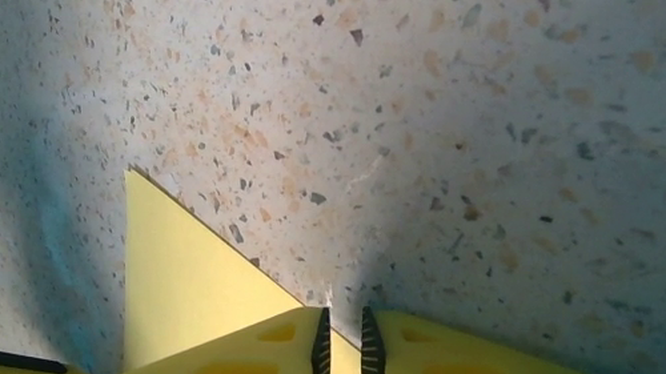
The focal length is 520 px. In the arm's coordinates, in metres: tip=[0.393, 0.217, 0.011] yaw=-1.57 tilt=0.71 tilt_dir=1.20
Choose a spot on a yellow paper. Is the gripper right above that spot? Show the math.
Yellow paper: pixel (195, 292)
Spot straight below the gripper: (361, 322)
Gap right in the image ≈ -0.054 m
Gap up in the image ≈ -0.013 m (measured in the arm's xy plane; from this camera angle, the point appears above the landing spot)
Image right, in the arm's axes = (cos(yaw), sin(yaw)) = (cos(-1.57), sin(-1.57)) = (0.001, -1.000)
Image up, in the arm's axes = (-sin(yaw), cos(yaw)) = (1.000, 0.001)
Move = gap right * image right + gap up * image up = -0.054 * (0.001, -1.000) + (-0.013) * (1.000, 0.001) = (-0.013, 0.054) m
Goal = tip + move = (0.393, 0.217) + (-0.013, 0.054) = (0.380, 0.271) m
Length of the move = sqrt((-0.013)^2 + 0.054^2) = 0.056 m
Lined up (within 0.02 m)? 0.056 >= 0.02, so no
